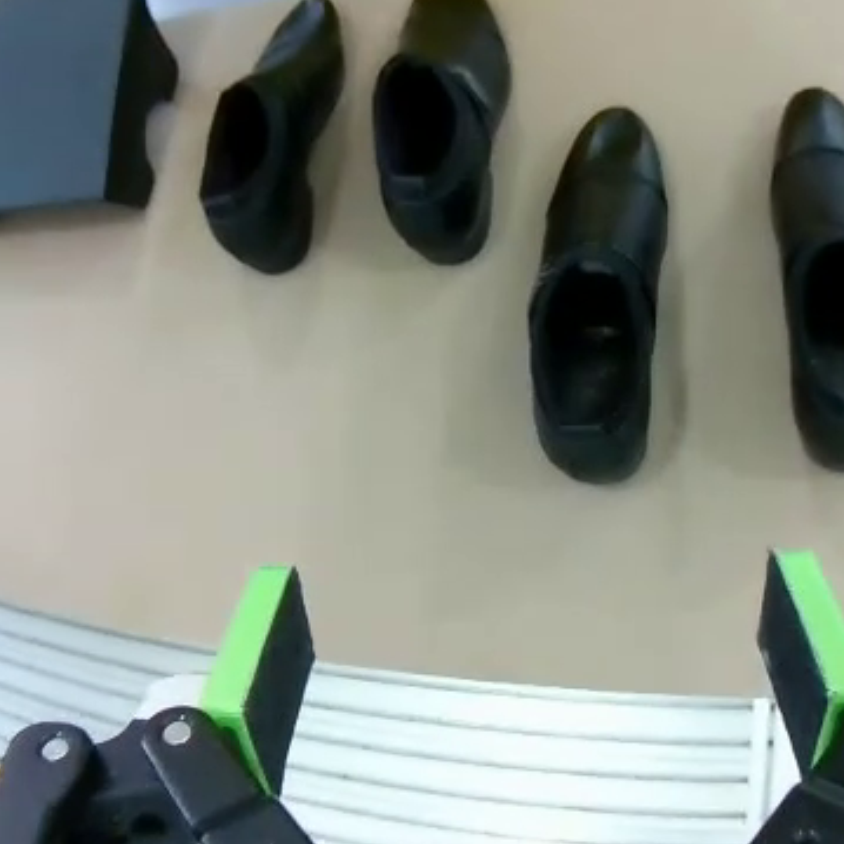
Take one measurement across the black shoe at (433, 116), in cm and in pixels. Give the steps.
Real span ≈ 9.1 cm
Edge pixels: (374, 107), (497, 126)
Apparent span = √((497 − 374)² + (126 − 107)²) = 124 px
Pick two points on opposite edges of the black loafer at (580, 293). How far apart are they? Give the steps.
Real span ≈ 7.3 cm
Edge pixels: (533, 289), (655, 300)
Apparent span = √((655 − 533)² + (300 − 289)²) = 122 px
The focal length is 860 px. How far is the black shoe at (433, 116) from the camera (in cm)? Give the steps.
Depth = focal length × real span ÷ apparent span = 860 × 9.1 ÷ 124 = 63.1 cm
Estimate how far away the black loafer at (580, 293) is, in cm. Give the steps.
Depth = focal length × real span ÷ apparent span = 860 × 7.3 ÷ 122 = 51.5 cm
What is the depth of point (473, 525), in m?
0.564
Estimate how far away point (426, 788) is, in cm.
63.6
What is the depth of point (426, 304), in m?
0.626
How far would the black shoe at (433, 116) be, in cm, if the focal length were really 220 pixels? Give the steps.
Depth = focal length × real span ÷ apparent span = 220 × 9.1 ÷ 124 = 16.1 cm
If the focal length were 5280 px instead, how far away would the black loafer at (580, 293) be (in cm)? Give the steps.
Depth = focal length × real span ÷ apparent span = 5280 × 7.3 ÷ 122 = 315.9 cm
